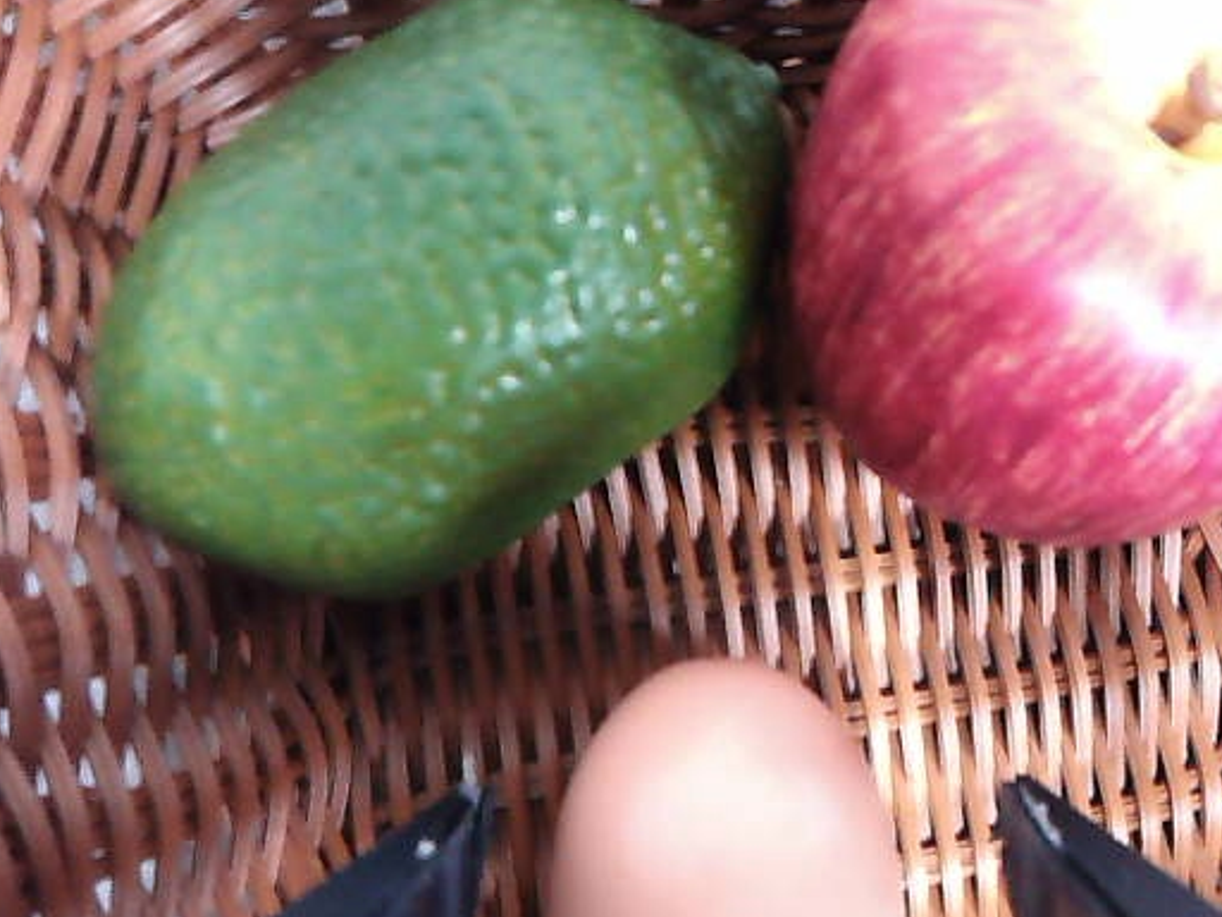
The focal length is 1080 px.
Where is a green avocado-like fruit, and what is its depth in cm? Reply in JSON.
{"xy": [464, 273], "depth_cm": 10.2}
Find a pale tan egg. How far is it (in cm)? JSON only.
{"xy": [721, 894], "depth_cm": 11.9}
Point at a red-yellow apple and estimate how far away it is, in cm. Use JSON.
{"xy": [1137, 237], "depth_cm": 9.3}
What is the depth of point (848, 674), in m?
0.162
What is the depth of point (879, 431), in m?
0.121
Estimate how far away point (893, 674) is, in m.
0.161
